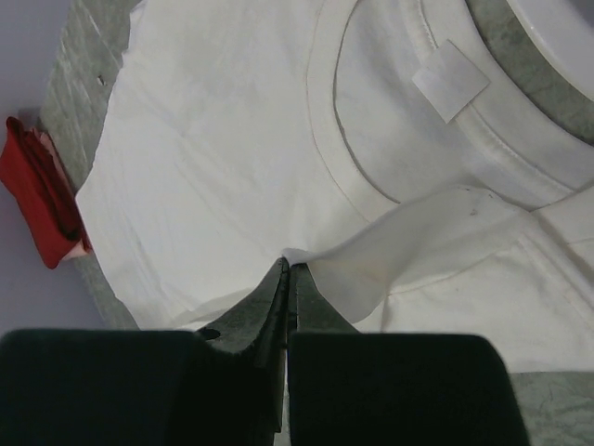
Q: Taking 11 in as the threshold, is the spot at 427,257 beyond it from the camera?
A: No
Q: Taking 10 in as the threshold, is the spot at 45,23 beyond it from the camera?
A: Yes
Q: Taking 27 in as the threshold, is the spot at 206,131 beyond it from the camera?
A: No
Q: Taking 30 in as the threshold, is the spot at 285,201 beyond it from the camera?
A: No
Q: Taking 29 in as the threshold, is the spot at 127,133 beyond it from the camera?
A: No
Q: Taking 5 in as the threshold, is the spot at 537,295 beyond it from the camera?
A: Yes
